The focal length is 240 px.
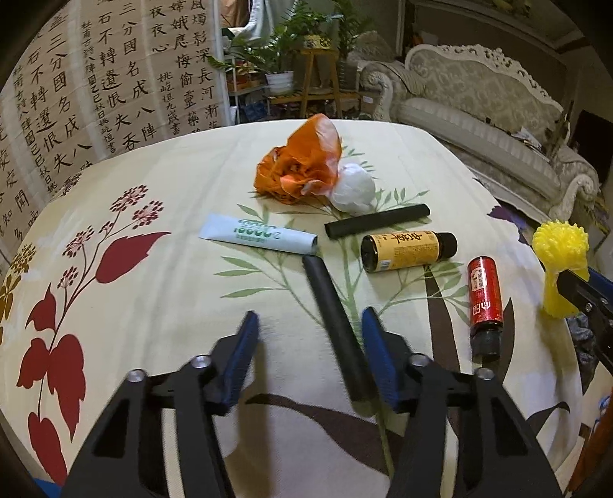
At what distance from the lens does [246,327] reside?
0.337 feet

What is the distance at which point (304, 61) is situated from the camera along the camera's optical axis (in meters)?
0.942

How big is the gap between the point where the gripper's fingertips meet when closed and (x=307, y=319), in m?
0.002

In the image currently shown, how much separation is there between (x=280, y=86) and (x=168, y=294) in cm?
128.0

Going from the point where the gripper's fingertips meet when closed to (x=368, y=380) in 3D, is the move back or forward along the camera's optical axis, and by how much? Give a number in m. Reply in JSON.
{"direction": "back", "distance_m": 0.025}

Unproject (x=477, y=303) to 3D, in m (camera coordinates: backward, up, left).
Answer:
(-0.118, -0.029, -0.105)

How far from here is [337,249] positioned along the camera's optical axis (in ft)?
0.541

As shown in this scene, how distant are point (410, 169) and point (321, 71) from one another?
4.158 feet

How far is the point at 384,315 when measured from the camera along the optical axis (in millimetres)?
132

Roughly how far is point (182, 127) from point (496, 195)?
1867 millimetres

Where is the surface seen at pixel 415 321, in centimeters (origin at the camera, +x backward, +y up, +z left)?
(-12.9, -3.9, -6.4)

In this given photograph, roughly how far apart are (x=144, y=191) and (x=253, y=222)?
17.9 cm

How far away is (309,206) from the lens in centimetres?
19.6

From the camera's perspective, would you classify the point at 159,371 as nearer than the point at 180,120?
Yes

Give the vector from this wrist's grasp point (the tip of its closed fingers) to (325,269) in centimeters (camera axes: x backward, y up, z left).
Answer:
(-1.6, 2.7, -1.0)

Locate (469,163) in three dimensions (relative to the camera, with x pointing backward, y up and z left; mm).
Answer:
(-1203, 624, -1059)

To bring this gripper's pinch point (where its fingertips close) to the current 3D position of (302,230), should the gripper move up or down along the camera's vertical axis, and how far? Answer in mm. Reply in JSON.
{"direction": "up", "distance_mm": 55}

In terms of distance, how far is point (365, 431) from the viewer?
91 mm

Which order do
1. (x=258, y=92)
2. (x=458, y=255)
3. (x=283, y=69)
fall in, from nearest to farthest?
(x=458, y=255)
(x=283, y=69)
(x=258, y=92)

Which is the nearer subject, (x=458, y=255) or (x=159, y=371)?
(x=159, y=371)

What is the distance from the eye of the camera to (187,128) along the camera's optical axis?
84.0 centimetres

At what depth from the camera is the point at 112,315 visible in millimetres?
125

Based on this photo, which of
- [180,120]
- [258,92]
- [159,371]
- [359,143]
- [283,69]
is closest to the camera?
[159,371]

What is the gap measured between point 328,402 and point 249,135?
1.135 ft

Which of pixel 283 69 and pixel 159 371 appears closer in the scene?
pixel 159 371

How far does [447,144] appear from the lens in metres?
1.235

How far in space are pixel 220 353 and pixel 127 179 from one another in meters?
0.330
